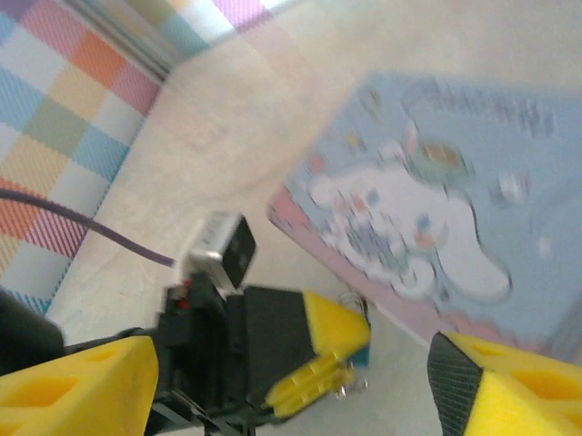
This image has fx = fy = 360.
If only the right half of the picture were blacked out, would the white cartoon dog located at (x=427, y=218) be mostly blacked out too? yes
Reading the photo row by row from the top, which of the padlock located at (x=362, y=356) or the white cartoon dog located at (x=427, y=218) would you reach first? the white cartoon dog
